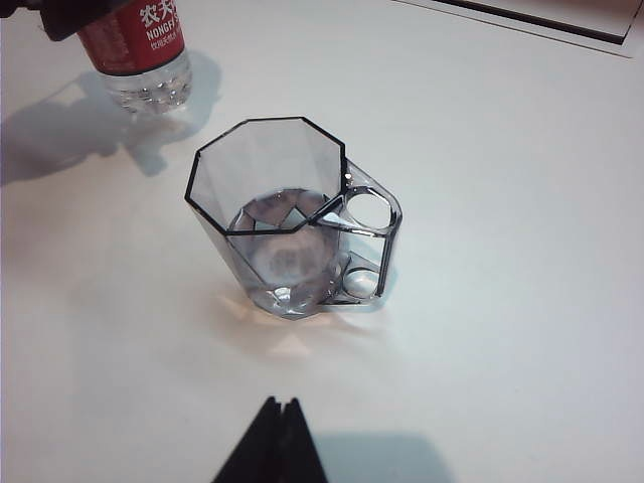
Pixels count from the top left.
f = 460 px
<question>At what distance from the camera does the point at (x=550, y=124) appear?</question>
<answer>36.7 cm</answer>
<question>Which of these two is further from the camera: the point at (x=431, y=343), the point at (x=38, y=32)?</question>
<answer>the point at (x=38, y=32)</answer>
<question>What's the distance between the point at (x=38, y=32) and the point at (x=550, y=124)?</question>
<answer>54.1 cm</answer>
